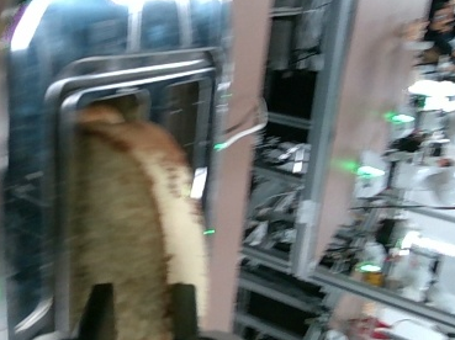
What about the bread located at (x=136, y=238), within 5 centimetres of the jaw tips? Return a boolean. true
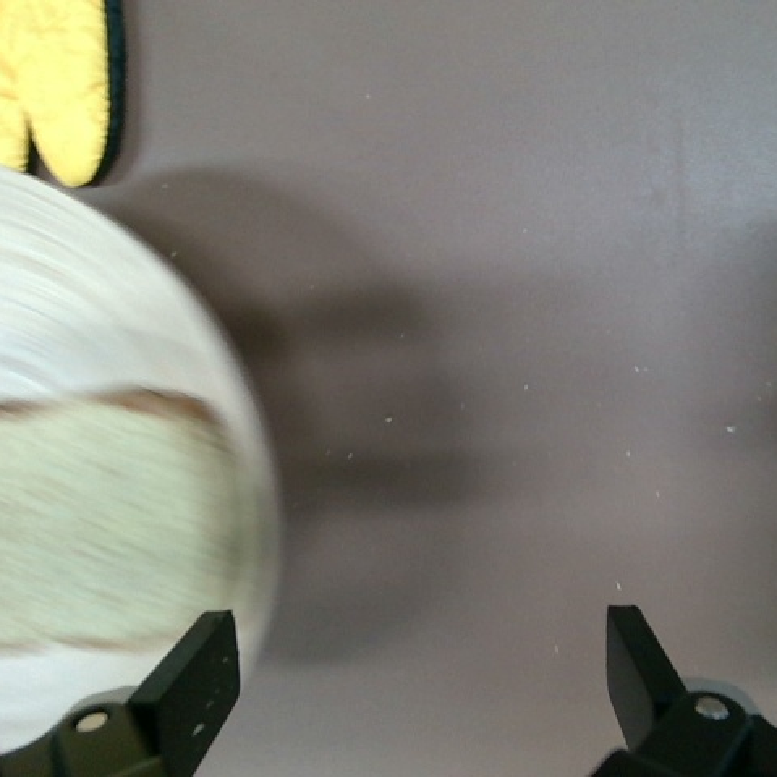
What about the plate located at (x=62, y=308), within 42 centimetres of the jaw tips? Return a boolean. true
